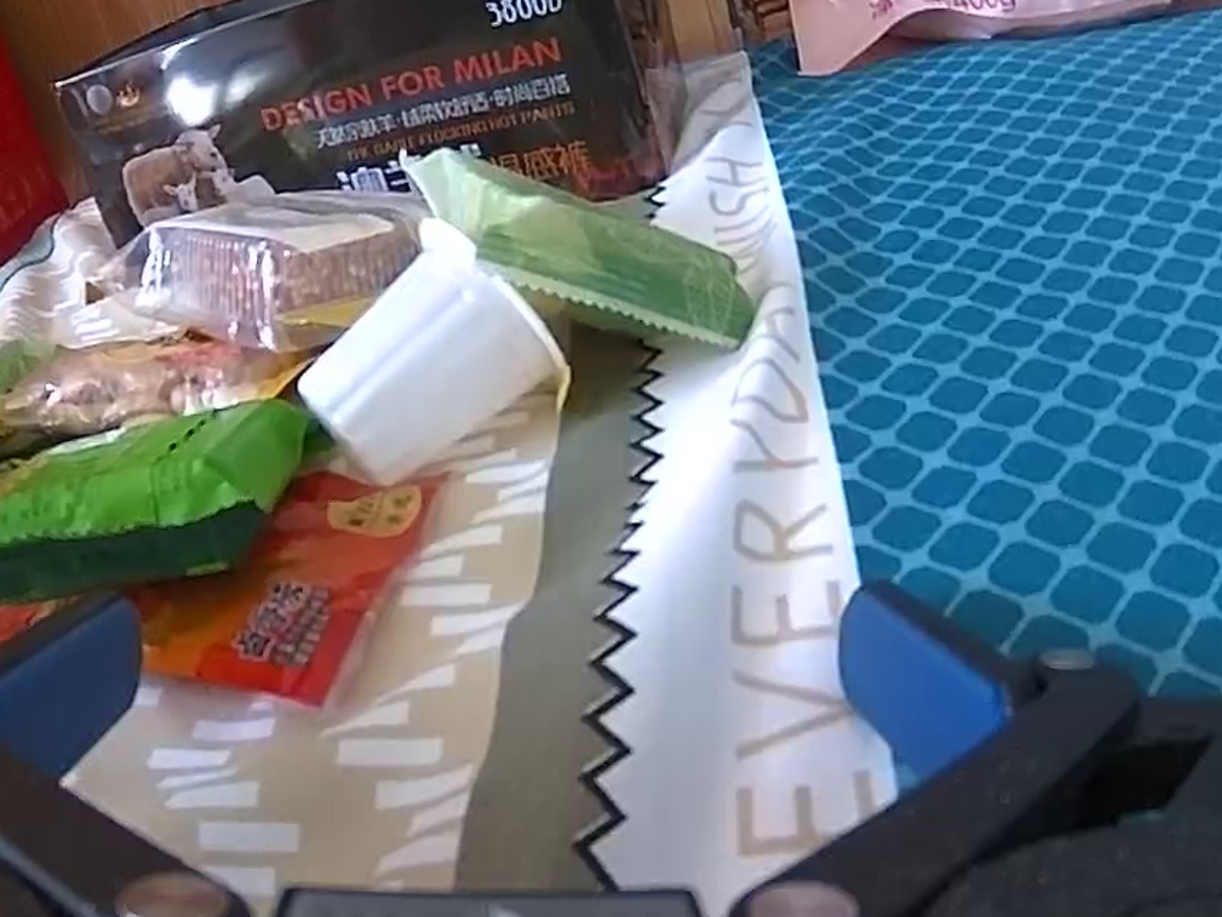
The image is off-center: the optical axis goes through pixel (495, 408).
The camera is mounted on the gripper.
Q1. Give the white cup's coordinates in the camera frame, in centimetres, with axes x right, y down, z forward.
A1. [-1.0, 0.4, 20.7]

